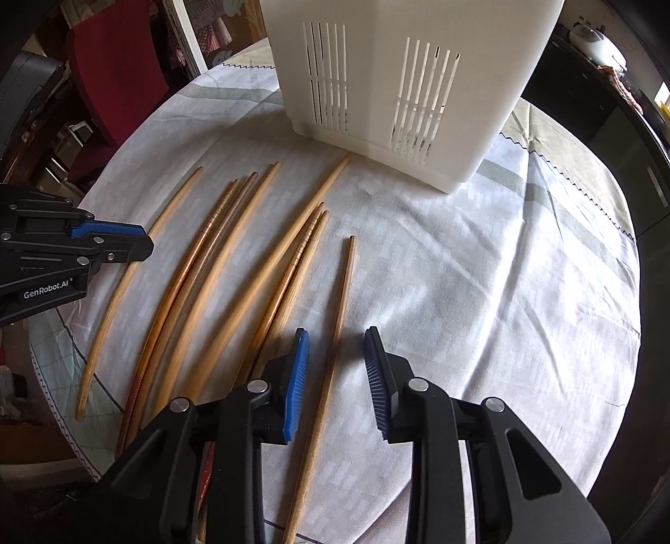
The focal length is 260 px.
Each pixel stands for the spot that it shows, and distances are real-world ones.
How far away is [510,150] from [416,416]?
8.98 inches

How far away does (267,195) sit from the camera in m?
0.158

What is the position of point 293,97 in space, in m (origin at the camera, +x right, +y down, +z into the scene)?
(-0.026, -0.118, 0.139)

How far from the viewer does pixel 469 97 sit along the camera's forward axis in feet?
0.269

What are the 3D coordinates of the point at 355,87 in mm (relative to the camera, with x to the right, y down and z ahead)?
(12, -101, 111)

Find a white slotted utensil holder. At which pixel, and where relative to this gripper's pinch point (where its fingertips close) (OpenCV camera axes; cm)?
[401, 84], offset (3.2, -12.9, -3.3)

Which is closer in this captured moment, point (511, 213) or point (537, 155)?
point (511, 213)

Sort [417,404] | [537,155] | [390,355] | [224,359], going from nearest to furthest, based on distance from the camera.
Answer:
[417,404] < [390,355] < [224,359] < [537,155]

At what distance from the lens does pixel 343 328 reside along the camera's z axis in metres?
0.131

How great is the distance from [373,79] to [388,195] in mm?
73

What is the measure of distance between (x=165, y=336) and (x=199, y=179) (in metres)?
0.116

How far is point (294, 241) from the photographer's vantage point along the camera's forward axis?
0.478 ft

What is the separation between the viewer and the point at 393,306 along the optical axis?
133 millimetres

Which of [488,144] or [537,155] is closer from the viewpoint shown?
[488,144]

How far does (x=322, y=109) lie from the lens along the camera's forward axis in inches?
5.44

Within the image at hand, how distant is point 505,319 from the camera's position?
127 millimetres

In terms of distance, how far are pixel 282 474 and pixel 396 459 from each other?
0.062m

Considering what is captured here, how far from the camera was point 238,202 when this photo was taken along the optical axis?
15.4cm
